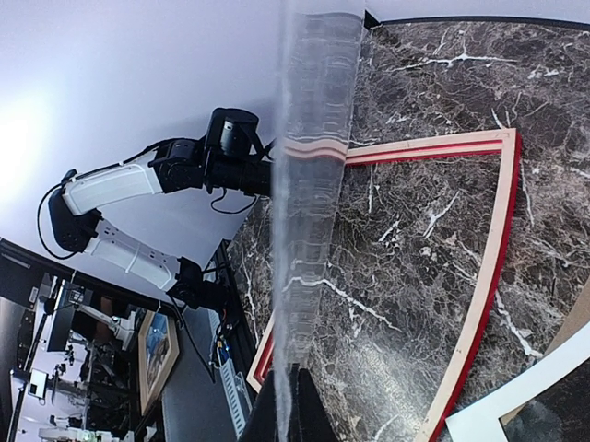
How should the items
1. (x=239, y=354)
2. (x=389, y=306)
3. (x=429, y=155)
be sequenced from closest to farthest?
(x=389, y=306)
(x=429, y=155)
(x=239, y=354)

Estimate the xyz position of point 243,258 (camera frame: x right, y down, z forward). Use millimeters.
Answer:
(-99, 85, 729)

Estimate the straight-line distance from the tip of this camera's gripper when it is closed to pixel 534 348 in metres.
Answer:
0.25

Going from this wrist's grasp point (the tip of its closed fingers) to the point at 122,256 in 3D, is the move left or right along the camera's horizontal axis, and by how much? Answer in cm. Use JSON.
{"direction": "left", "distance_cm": 31.2}

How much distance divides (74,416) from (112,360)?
2.867 feet

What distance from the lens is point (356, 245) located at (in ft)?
1.49

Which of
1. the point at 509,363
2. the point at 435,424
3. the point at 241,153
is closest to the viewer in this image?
the point at 509,363

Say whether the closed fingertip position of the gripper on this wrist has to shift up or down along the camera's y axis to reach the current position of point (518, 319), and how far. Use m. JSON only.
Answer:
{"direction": "down", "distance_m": 0.039}

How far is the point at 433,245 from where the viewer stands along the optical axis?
34.3 centimetres

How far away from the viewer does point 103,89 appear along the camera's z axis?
603 mm

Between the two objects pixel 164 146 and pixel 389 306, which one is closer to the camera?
pixel 389 306

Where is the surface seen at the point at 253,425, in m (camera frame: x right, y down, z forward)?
(-0.008, 0.048, 0.063)

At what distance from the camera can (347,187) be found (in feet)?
1.71

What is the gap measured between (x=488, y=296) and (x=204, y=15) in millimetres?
747

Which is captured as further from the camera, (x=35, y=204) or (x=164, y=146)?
(x=35, y=204)

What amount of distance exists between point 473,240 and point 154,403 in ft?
3.27

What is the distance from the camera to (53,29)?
19.33 inches

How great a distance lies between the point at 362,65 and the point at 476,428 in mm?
683

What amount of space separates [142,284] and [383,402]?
2.511ft

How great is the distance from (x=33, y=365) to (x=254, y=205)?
3.46 metres

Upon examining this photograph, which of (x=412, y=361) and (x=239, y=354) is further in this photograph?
(x=239, y=354)

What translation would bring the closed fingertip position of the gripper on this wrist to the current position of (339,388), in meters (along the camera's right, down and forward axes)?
(0.069, 0.163, 0.273)

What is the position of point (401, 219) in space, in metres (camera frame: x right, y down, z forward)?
(0.152, -0.003, 0.400)

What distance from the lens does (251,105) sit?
0.74 metres

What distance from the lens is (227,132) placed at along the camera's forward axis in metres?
0.43

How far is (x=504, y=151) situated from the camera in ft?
0.95

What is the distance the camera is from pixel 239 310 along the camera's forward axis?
0.65 meters
